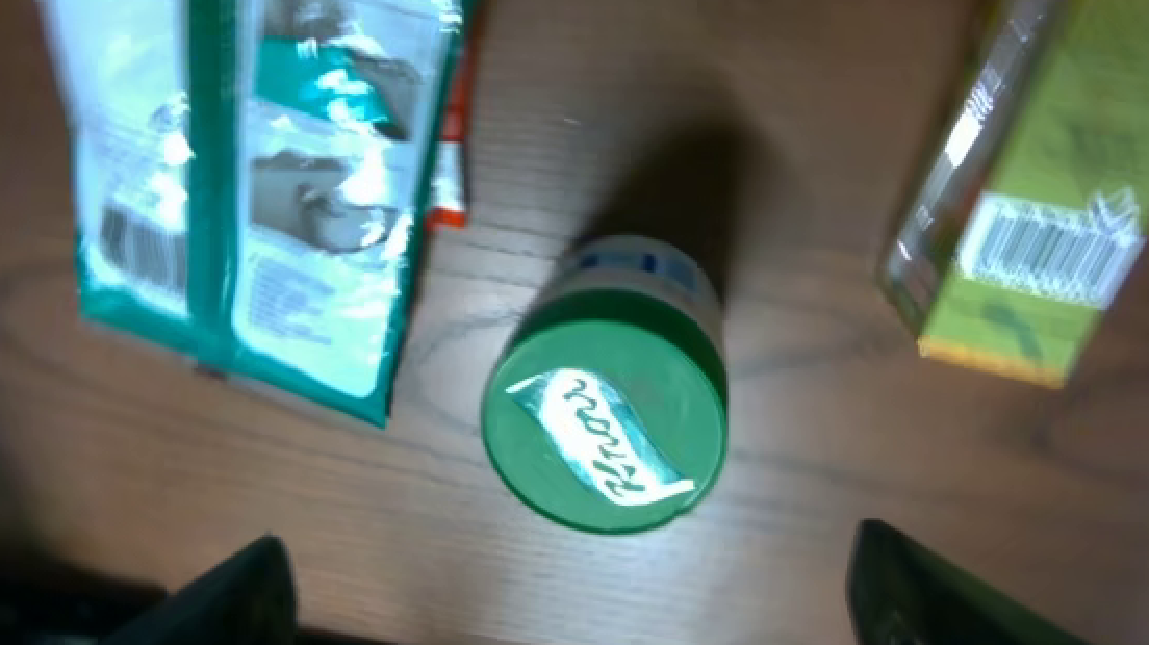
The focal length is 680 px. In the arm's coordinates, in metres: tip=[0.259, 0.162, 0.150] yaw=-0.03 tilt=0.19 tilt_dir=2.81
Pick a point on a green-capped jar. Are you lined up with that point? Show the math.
Green-capped jar: pixel (602, 406)
Where the gripper would land: (616, 374)
Gap right in the image ≈ -0.003 m
Gap up in the image ≈ -0.009 m
Image right, in the arm's axes = (cos(yaw), sin(yaw)) = (cos(-0.03), sin(-0.03)) = (1.000, -0.030)
Image up, in the arm's axes = (-sin(yaw), cos(yaw)) = (0.030, 1.000)
Move = gap right · image right + gap up · image up = -0.003 · (1.000, -0.030) + (-0.009) · (0.030, 1.000) = (-0.003, -0.009) m
Goal = tip + move = (0.259, 0.162) + (-0.003, -0.009) = (0.256, 0.153) m
Length of the move = √((-0.003)² + (-0.009)²) = 0.009 m
Lined up (within 0.02 m)? 0.009 < 0.02, so yes
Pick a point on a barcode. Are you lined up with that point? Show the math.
Barcode: pixel (1037, 250)
Where the gripper would land: (616, 374)
Gap right in the image ≈ 0.099 m
Gap up in the image ≈ 0.028 m
Image right, in the arm's axes = (cos(yaw), sin(yaw)) = (cos(-0.03), sin(-0.03)) = (1.000, -0.030)
Image up, in the arm's axes = (-sin(yaw), cos(yaw)) = (0.030, 1.000)
Move = gap right · image right + gap up · image up = 0.099 · (1.000, -0.030) + 0.028 · (0.030, 1.000) = (0.100, 0.025) m
Goal = tip + move = (0.259, 0.162) + (0.100, 0.025) = (0.359, 0.187) m
Length of the move = √(0.100² + 0.025²) = 0.103 m
Lined up (within 0.02 m)? 0.103 ≥ 0.02, so no
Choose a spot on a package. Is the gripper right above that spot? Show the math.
Package: pixel (1075, 134)
Where the gripper would land: (616, 374)
Gap right in the image ≈ 0.100 m
Gap up in the image ≈ 0.055 m
Image right, in the arm's axes = (cos(yaw), sin(yaw)) = (cos(-0.03), sin(-0.03)) = (1.000, -0.030)
Image up, in the arm's axes = (-sin(yaw), cos(yaw)) = (0.030, 1.000)
Move = gap right · image right + gap up · image up = 0.100 · (1.000, -0.030) + 0.055 · (0.030, 1.000) = (0.102, 0.052) m
Goal = tip + move = (0.259, 0.162) + (0.102, 0.052) = (0.361, 0.214) m
Length of the move = √(0.102² + 0.052²) = 0.114 m
Lined up (within 0.02 m)? 0.114 ≥ 0.02, so no
